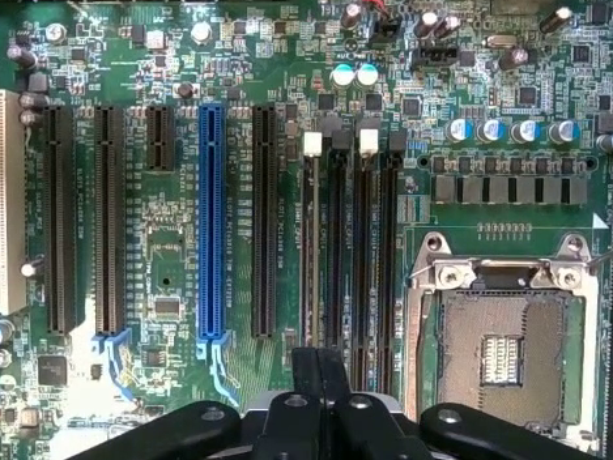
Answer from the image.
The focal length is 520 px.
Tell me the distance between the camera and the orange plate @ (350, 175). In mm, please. Can't see any orange plate
